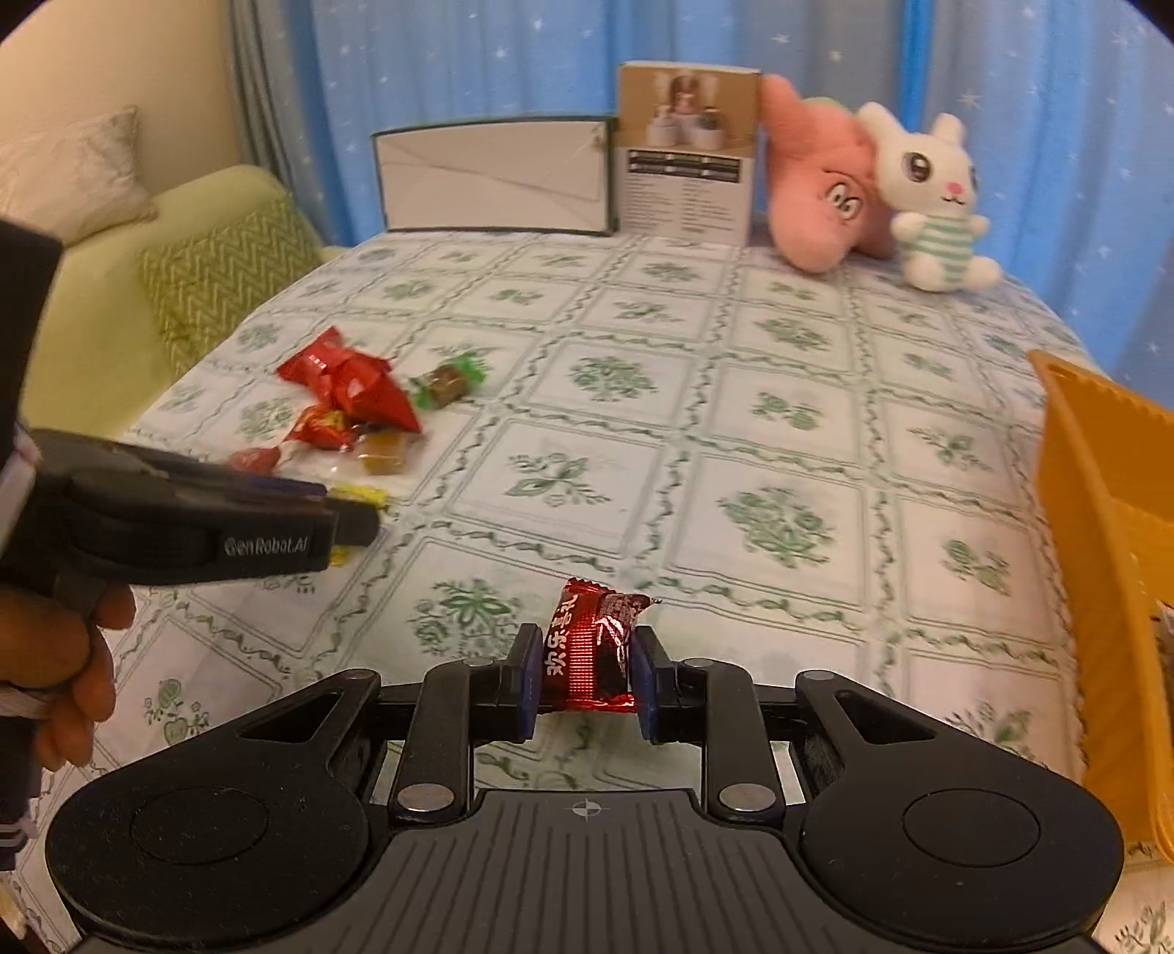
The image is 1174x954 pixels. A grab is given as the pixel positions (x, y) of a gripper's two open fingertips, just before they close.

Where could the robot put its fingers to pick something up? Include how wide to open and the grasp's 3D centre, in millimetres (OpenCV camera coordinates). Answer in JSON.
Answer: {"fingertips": [[423, 366], [480, 408]], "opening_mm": 66, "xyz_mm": [-78, -71, 308]}

